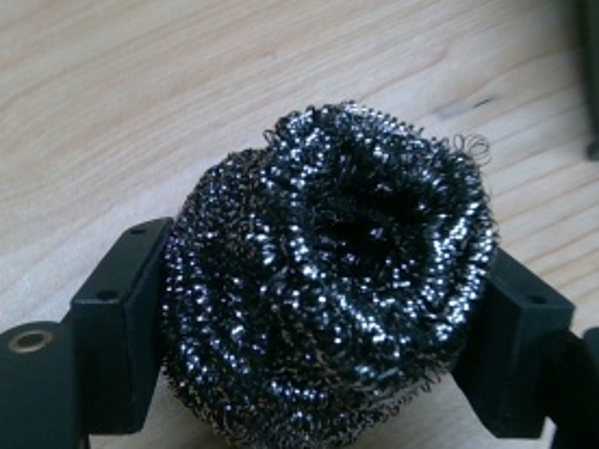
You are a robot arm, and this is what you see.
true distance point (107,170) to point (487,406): 0.113 m
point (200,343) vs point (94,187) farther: point (94,187)
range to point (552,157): 0.147 m
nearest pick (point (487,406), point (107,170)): point (487,406)
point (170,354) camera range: 0.078 m
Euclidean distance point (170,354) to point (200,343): 0.007 m
